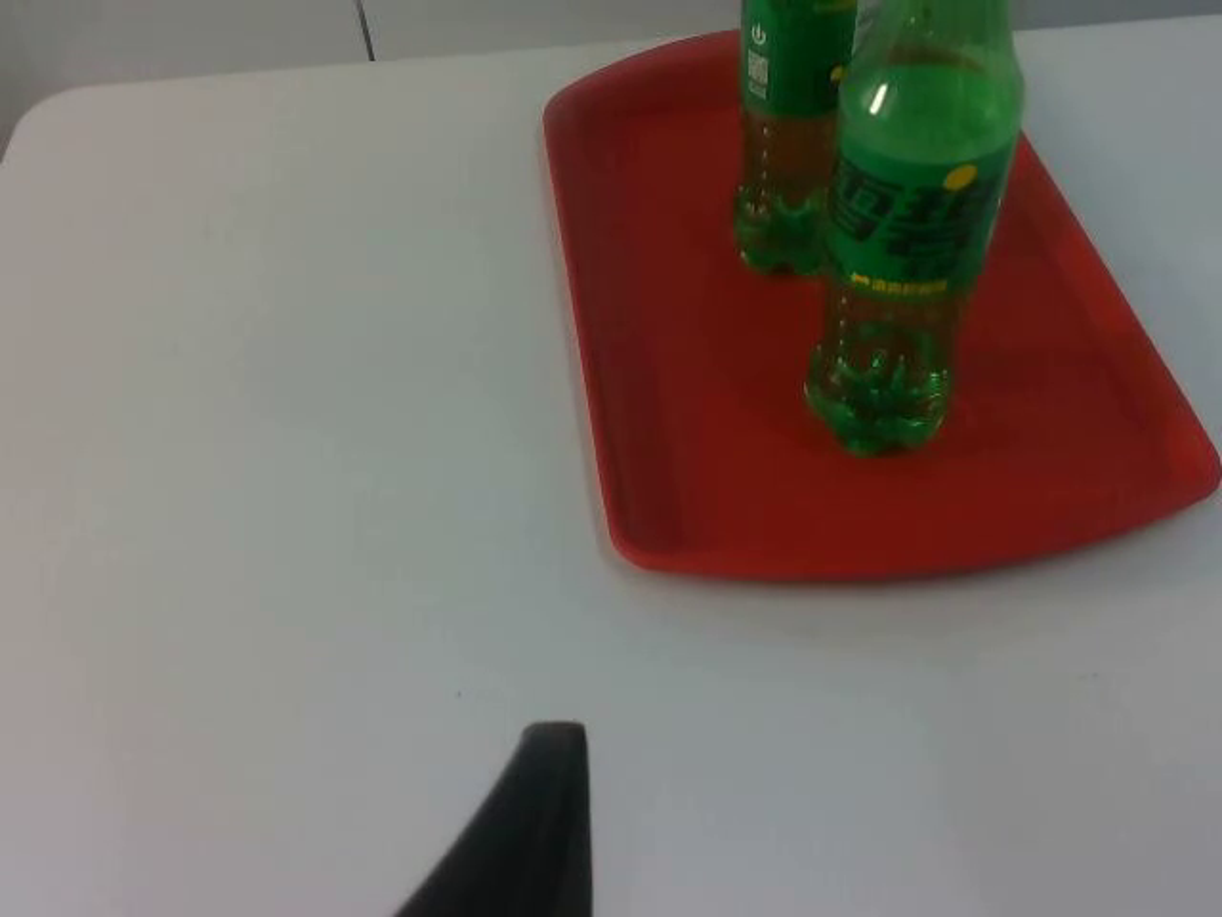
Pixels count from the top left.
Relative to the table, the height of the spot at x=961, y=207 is 13.7 cm.
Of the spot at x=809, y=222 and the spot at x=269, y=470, the spot at x=269, y=470 is lower.
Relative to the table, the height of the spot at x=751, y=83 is 10.7 cm.
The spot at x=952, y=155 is 15.8 cm above the table.
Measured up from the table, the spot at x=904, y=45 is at 18.0 cm.
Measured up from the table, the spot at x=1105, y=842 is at 0.0 cm.
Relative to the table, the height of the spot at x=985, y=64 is 17.8 cm.
